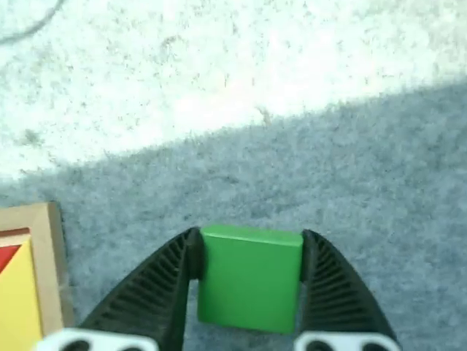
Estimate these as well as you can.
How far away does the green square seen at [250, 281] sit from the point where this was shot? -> Approximately 4.6 in.
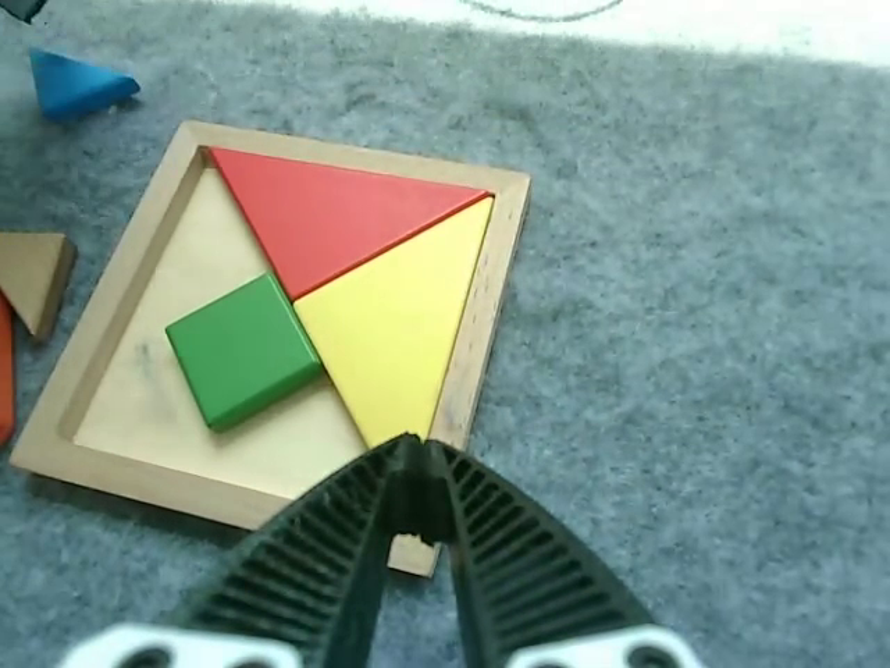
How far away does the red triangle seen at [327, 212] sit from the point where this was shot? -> Approximately 7.6 in.
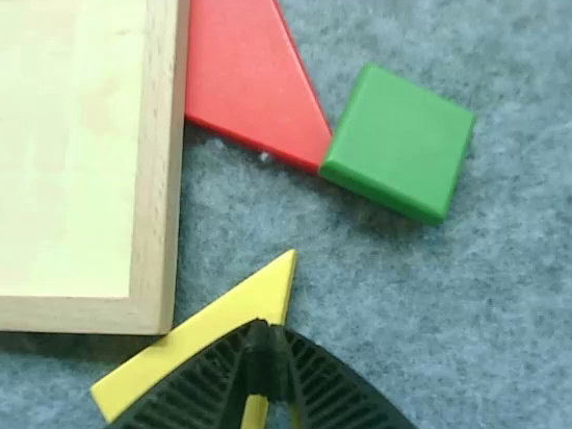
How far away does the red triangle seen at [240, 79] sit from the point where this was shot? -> Approximately 5.5 in.
